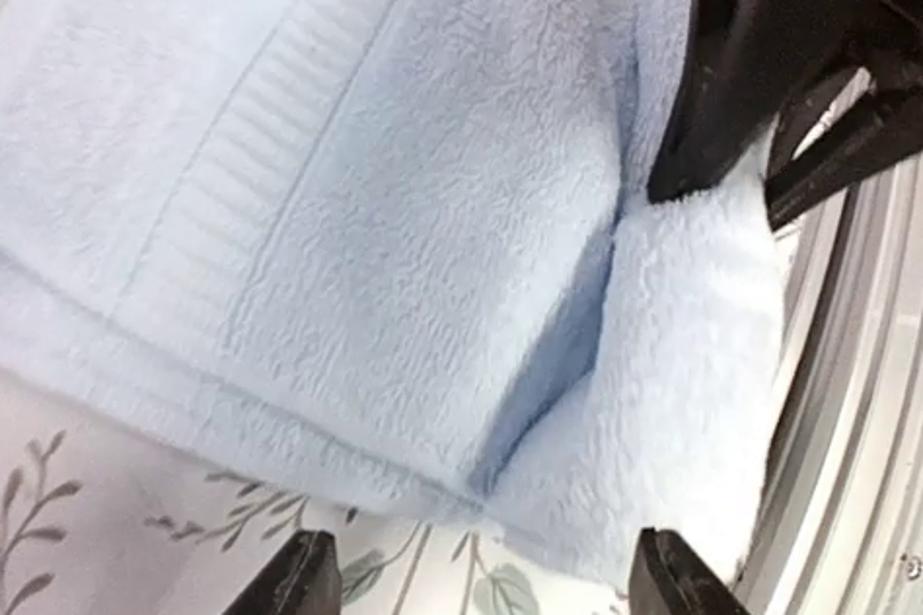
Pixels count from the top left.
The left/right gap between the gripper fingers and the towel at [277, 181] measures 4.7 cm left.
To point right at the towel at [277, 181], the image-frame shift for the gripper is up.
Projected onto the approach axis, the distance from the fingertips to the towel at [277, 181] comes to 7.1 cm.
